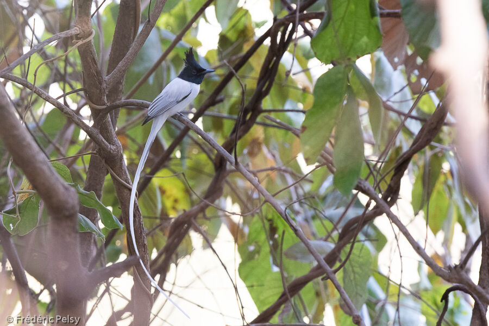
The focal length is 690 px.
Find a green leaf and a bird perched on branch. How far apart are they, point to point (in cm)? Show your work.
Green leaf: at (348, 148), depth ~ 85.0 cm
Bird perched on branch: at (160, 114), depth ~ 102.2 cm
Offset in the image plane ~ 25.7 cm
Depth offset = 102.2 - 85.0 = 17.2 cm
Total distance = sqrt(offset in the image plane**2 + depth offset**2) = sqrt(25.7**2 + 17.2**2) = 30.9 cm
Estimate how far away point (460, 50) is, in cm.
74.3
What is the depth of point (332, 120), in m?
0.866
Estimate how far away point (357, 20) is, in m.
0.864
